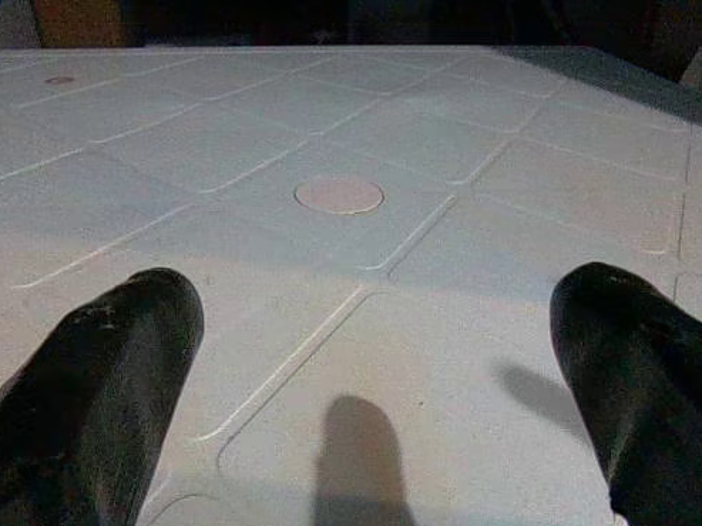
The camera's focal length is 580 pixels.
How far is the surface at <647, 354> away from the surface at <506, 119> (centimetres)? 40.1 cm
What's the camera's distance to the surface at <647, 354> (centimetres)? 7.5 cm
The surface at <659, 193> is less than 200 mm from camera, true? Nope
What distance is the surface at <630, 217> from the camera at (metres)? 0.308 m
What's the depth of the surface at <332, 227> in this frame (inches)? 11.0 in
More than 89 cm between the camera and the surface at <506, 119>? Nope
